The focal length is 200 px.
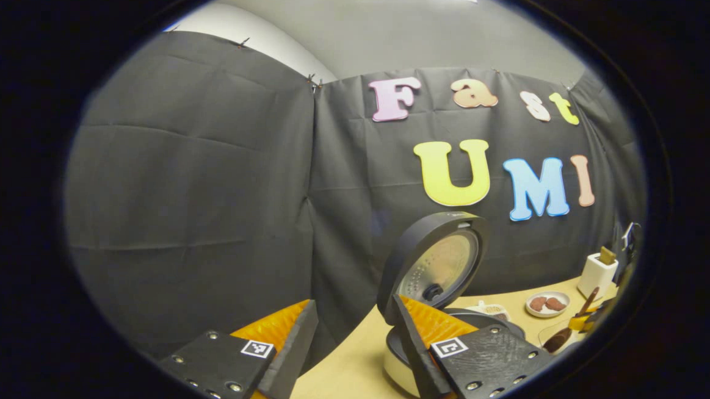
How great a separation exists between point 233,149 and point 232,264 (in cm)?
48.4

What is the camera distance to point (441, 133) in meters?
0.80

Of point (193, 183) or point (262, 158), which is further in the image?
point (262, 158)

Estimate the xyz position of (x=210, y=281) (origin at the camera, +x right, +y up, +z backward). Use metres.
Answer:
(-0.477, -0.304, -0.456)

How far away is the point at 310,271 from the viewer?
2.901ft

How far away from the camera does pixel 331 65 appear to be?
7.780ft

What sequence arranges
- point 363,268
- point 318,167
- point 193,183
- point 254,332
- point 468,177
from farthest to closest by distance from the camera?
point 318,167 → point 363,268 → point 468,177 → point 193,183 → point 254,332

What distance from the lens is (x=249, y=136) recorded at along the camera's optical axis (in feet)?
2.28

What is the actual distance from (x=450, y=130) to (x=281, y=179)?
83.0cm

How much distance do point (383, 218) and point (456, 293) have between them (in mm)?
540

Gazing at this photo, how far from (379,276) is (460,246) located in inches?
23.58

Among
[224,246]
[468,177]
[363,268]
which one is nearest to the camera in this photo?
[224,246]

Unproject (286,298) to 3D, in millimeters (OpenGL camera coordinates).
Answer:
(-302, -491, -713)

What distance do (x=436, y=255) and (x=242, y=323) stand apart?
0.73 m

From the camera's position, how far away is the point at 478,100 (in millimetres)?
746

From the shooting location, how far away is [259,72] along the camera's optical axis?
72.6cm

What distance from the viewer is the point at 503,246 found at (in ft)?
2.07

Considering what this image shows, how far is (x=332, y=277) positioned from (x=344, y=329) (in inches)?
16.33

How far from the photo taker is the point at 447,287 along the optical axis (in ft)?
1.07

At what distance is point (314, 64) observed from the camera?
2.04 meters

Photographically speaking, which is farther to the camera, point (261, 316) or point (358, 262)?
point (358, 262)

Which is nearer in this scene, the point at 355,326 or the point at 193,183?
the point at 193,183

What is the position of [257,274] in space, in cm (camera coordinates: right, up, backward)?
(-37.4, -32.8, -63.2)
